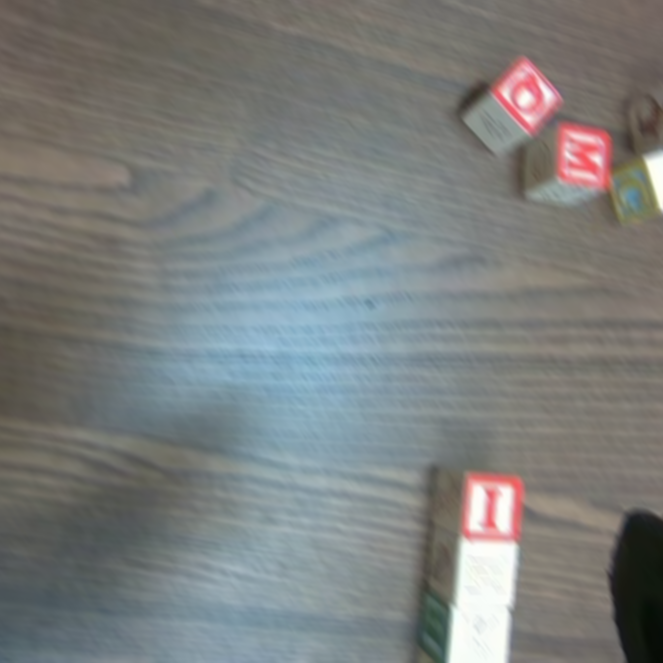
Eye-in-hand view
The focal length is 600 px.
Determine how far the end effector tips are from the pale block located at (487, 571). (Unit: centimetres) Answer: about 21.6 centimeters
